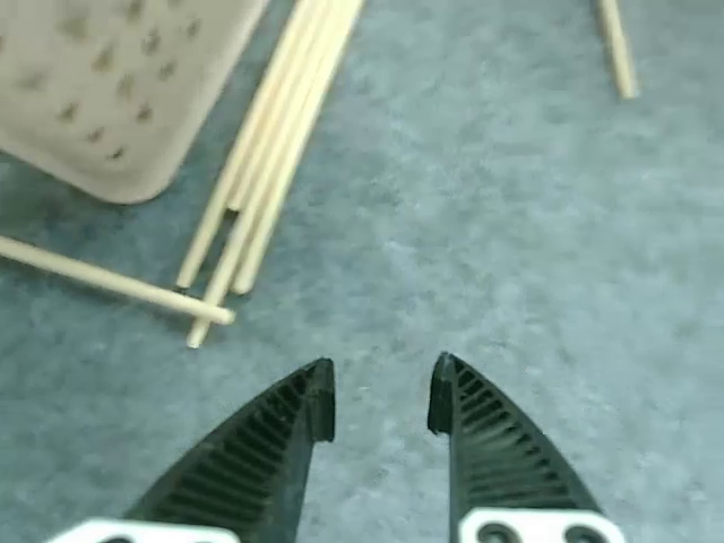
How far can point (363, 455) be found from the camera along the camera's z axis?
0.184 metres

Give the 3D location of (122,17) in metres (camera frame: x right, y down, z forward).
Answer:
(-0.068, -0.069, 0.138)

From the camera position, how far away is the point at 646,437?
0.190 meters

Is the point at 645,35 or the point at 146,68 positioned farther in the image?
the point at 645,35

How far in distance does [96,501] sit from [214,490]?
12.5 cm

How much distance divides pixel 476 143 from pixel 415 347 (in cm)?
8.4

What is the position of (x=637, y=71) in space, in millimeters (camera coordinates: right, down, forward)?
(108, -83, 212)

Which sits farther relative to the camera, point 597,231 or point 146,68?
point 597,231

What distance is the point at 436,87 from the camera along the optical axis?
8.06 inches

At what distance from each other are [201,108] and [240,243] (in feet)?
0.176

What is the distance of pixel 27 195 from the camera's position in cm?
18.8

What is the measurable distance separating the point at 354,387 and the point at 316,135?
98 millimetres

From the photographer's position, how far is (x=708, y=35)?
0.217 meters

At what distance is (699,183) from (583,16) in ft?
0.275

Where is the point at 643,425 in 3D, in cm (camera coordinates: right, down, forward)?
(9.9, 5.7, 19.1)

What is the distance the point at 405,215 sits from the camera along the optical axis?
197 millimetres

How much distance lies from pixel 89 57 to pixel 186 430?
4.83 inches

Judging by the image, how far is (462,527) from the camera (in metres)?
0.073

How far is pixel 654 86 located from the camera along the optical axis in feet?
0.693

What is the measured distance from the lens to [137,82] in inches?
6.11
